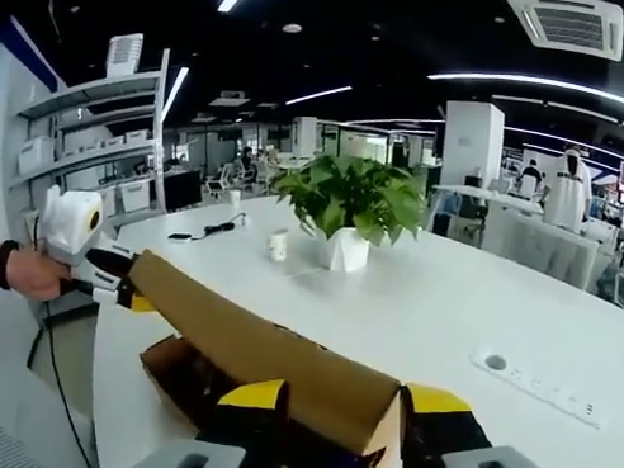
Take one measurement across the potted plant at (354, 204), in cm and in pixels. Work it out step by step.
Physical span ≈ 23.6 cm
Edge pixels: (327, 156), (377, 244)
Span in the image = sqrt((377 - 327)^2 + (244 - 156)^2) = 101 px
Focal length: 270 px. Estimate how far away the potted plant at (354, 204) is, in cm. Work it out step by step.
Depth = focal length * physical span / span in the image = 270 * 23.6 / 101 = 63.1 cm
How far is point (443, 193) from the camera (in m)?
4.129
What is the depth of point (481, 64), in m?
2.757
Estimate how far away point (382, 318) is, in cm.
51.8
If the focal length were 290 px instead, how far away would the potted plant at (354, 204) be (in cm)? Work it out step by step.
Depth = focal length * physical span / span in the image = 290 * 23.6 / 101 = 67.8 cm
